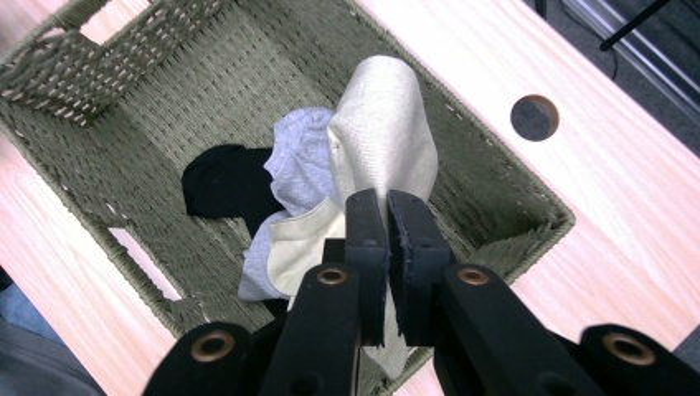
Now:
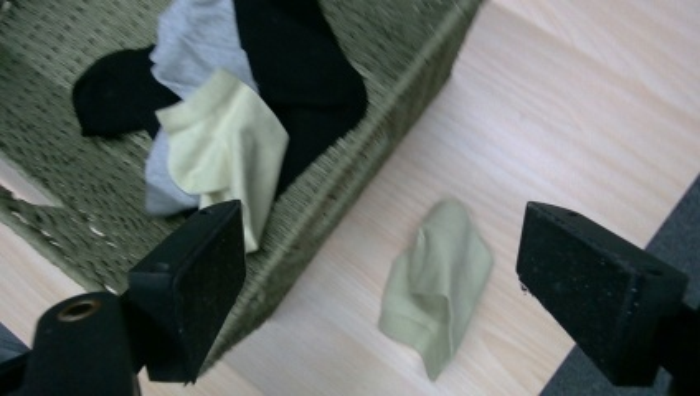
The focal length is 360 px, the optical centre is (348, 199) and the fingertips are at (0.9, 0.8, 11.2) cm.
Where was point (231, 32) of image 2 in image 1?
[332, 153]
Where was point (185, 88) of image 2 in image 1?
[296, 208]
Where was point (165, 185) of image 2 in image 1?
[258, 277]
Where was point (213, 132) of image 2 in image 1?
[312, 248]
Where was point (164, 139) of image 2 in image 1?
[265, 240]
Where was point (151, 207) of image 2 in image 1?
[241, 293]
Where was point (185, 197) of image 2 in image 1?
[274, 291]
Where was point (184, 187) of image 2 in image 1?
[276, 285]
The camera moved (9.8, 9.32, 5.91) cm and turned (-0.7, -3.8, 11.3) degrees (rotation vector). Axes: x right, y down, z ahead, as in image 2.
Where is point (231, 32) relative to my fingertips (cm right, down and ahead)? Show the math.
Same point in image 1: (332, 153)
Lens distortion: small
With the camera's turn undone = (332, 153) rotated by (0.7, 3.8, -11.3) degrees = (347, 150)
Parallax in y = 150 - 32 = 118 px
Pixels from centre = 150 - 199 = -49 px
Depth = (focal length · move down - pixels from centre · move ahead) / parallax = (360 · 9.32 - (-49) · 5.91) / 118 = (3355.2 - (-289.59)) / 118 = 3644.79 / 118 = 30.9 cm
Right of the camera ≈ -10.1 cm
Down from the camera ≈ -14.5 cm
From the fingertips = (right, down, depth) - fingertips = (-10.1, -14.5, 30.9) - (0.9, 0.8, 11.2) = (-11.0, -15.3, 19.7) cm
If I closed now, would that point be between the fingertips? no
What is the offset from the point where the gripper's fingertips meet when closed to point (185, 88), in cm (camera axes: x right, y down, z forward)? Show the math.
Same point in image 1: (296, 208)
Lens distortion: small
With the camera's turn undone = (296, 208) rotated by (0.7, 3.8, -11.3) degrees = (322, 211)
Parallax in x = 322 - 185 = 137 px
Pixels from centre = 322 - 348 = -26 px
Depth = (focal length · move right - pixels from centre · move ahead) / parallax = (360 · 9.8 - (-26) · 5.91) / 137 = (3528 - (-153.66)) / 137 = 3681.66 / 137 = 26.9 cm
Right of the camera ≈ -12.3 cm
Down from the camera ≈ -8.4 cm
From the fingertips = (right, down, depth) - fingertips = (-12.3, -8.4, 26.9) - (0.9, 0.8, 11.2) = (-13.2, -9.2, 15.7) cm
If I closed now, would that point be between the fingertips? no
